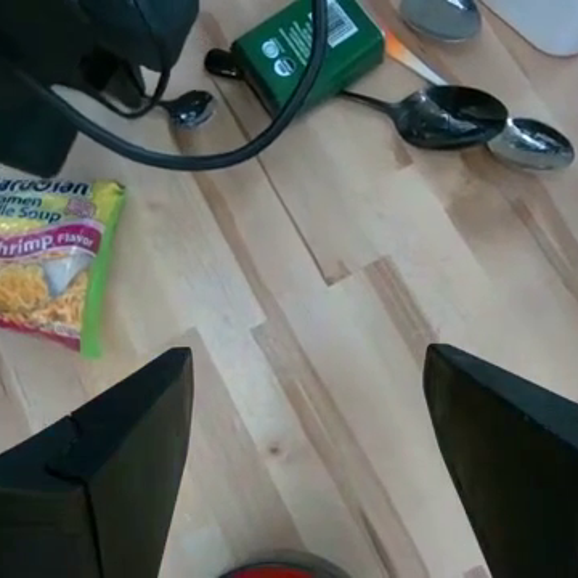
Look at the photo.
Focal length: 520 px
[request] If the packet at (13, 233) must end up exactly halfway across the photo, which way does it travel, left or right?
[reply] right
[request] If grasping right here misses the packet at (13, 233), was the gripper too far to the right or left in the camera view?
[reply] right
